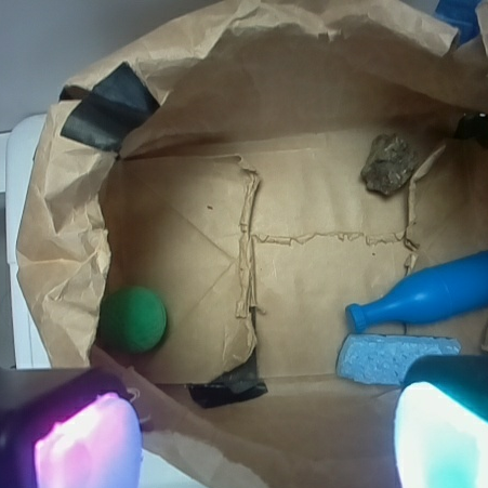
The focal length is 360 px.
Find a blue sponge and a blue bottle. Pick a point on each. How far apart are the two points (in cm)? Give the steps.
Blue sponge: at (371, 359), depth: about 21.2 cm
Blue bottle: at (438, 292), depth: about 20.7 cm
Difference in the image plane: about 5.6 cm
Depth difference = 21.2 - 20.7 = 0.5 cm
Straight-line distance = sqrt(difference in the image plane^2 + depth difference^2) = sqrt(5.6^2 + 0.5^2) = 5.6 cm
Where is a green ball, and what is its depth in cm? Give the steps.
Position in the image: (133, 313)
Edge pixels: (132, 287), (132, 352)
Span in pixels = 352 - 287 = 65 px
Physical span: about 3.8 cm
Depth = focal length * physical span / span in pixels = 360 * 3.8 / 65 = 21.0 cm
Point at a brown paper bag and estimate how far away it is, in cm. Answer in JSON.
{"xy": [232, 206], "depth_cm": 23.9}
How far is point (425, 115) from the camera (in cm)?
23.1
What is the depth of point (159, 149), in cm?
24.3
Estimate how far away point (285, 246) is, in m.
0.238
